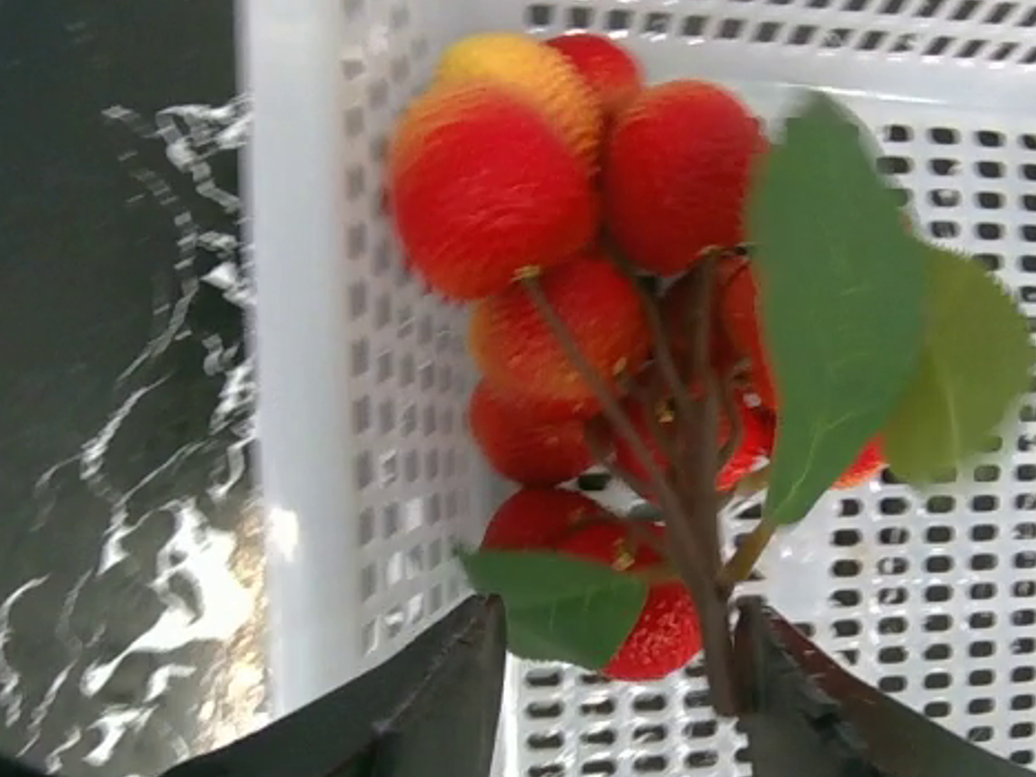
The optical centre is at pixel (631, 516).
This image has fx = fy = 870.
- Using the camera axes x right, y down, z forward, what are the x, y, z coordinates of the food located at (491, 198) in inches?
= (-1.0, -2.2, 6.1)
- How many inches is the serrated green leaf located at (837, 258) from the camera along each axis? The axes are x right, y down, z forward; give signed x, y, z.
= (1.3, -1.6, 5.4)
